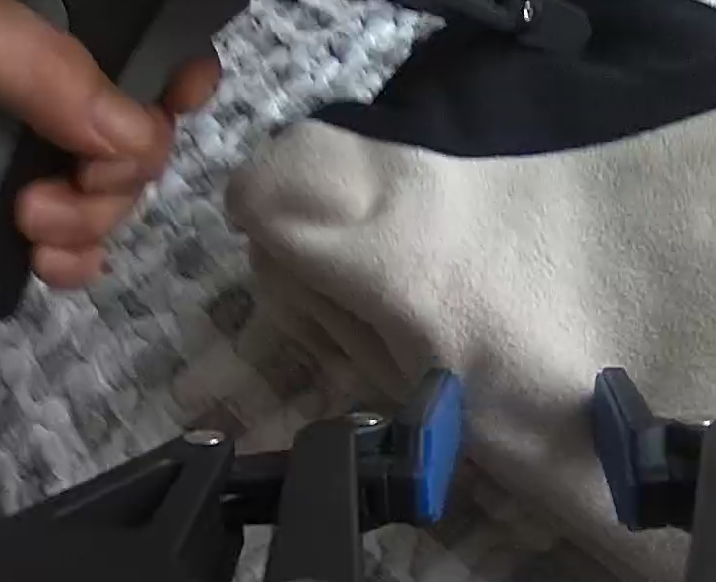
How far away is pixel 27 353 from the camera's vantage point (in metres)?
0.27

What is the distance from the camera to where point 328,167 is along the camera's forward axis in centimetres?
19.6

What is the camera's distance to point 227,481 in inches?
3.54

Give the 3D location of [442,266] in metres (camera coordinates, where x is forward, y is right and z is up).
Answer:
(0.179, 0.021, 0.006)

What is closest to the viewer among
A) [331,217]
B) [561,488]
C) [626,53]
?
[561,488]

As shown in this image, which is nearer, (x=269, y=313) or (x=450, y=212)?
(x=450, y=212)

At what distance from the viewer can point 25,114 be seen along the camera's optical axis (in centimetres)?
15.3

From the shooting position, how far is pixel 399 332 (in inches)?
7.13

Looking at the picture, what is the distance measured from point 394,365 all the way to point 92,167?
9.5cm

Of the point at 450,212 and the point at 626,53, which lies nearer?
the point at 450,212

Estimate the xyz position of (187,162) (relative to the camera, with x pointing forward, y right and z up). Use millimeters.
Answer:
(312, -76, 54)

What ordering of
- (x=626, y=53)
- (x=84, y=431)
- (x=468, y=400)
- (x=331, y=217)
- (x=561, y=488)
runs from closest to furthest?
(x=561, y=488) < (x=468, y=400) < (x=331, y=217) < (x=626, y=53) < (x=84, y=431)

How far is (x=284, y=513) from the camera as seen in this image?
0.08 m

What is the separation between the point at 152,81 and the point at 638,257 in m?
0.13

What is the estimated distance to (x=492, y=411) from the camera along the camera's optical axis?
16.7 cm

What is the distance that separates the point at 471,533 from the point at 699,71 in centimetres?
14.8

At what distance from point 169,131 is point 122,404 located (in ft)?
0.33

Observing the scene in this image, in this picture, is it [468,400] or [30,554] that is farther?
[468,400]

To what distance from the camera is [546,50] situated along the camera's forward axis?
0.21 meters

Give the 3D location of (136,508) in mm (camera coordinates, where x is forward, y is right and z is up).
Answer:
(84, -28, -26)

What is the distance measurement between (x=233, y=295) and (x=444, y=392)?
0.15 metres

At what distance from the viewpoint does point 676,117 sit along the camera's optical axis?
186mm

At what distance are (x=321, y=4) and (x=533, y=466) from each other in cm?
31.5
